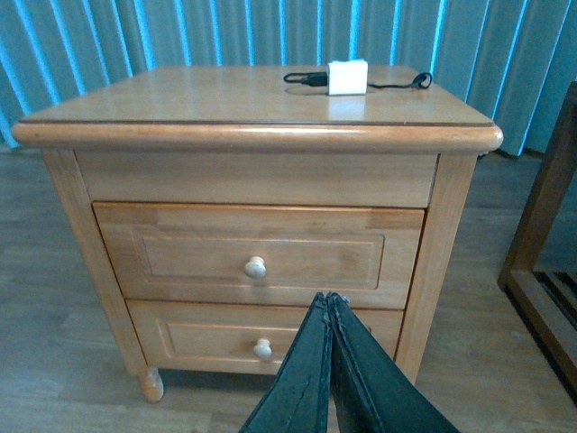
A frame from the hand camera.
1. Suppose the white charger block at (347, 76) gets towed away from the round knob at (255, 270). Which side of the white charger block at (347, 76) is at the back, right or left?
Left.
2. If the white charger block at (347, 76) were slid straight toward the round knob, would it move left or right across the image?
Left.
3. After a left-right mirror of this image, would the part of the drawer at (171, 252) sit in the left or right half?
Right.
